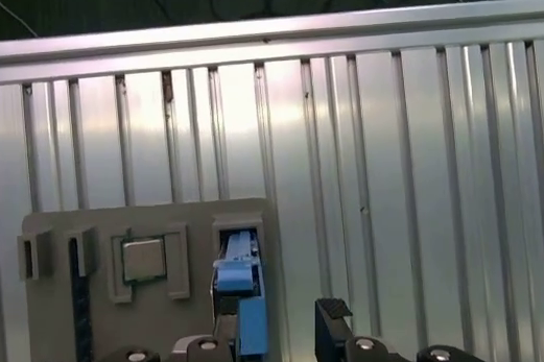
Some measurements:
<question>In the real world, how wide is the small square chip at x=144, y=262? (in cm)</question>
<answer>roughly 3.2cm</answer>
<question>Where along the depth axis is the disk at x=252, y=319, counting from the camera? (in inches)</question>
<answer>roughly 7.6in</answer>
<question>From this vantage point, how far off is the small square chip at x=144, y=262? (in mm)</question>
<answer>roughly 333mm</answer>
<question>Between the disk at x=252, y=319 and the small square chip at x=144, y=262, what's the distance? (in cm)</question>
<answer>roughly 16.6cm</answer>
